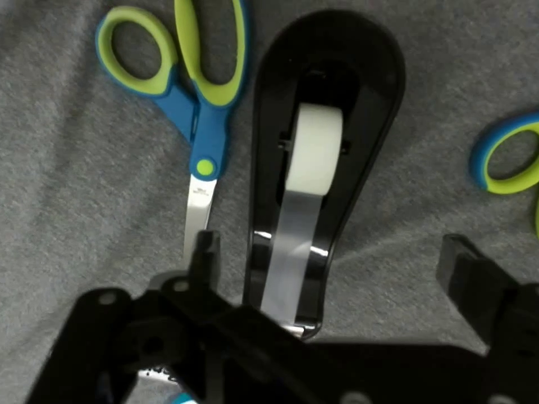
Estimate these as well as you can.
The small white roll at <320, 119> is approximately 2 centimeters in width.
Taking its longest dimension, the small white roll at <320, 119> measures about 4 centimeters.
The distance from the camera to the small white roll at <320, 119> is 18 centimeters.
